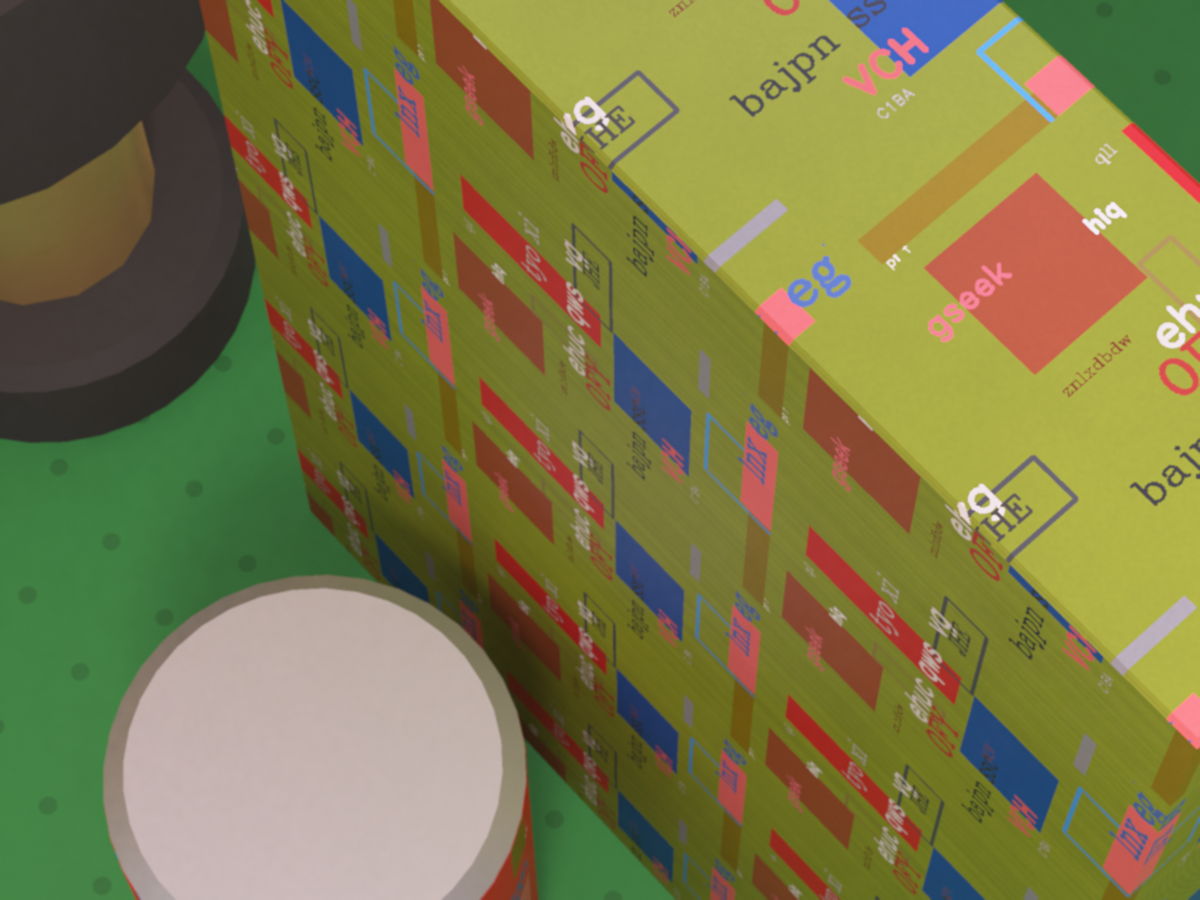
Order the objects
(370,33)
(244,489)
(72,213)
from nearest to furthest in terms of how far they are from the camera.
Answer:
(370,33), (72,213), (244,489)

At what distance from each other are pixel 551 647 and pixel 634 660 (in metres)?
0.05

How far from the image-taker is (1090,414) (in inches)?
18.12

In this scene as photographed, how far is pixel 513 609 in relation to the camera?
2.262ft

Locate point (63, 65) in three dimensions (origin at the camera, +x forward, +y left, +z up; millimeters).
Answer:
(662, 96, 69)

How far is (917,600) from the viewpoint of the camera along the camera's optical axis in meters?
0.49

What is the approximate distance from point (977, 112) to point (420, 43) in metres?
0.08

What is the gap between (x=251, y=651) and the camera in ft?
2.14

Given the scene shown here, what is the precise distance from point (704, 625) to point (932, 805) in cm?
5.4

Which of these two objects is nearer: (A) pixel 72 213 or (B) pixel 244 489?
(A) pixel 72 213

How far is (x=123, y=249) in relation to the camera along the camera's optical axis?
76.1 centimetres

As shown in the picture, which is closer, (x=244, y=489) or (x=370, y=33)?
(x=370, y=33)

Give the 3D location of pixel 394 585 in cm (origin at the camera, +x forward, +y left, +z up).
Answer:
(76.3, 4.2, -2.8)

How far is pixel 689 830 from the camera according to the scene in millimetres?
696

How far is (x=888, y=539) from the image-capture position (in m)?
0.48

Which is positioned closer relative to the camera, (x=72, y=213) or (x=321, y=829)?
(x=321, y=829)

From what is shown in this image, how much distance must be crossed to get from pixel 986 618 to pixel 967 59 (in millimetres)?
72

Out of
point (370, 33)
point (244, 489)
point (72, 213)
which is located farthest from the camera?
point (244, 489)

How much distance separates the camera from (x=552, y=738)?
0.74m

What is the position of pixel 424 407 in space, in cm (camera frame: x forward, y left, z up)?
(63.9, 3.0, 0.7)

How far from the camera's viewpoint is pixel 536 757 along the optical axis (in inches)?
29.96

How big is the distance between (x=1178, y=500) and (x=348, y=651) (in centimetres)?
23.1

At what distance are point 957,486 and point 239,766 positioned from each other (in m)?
0.22
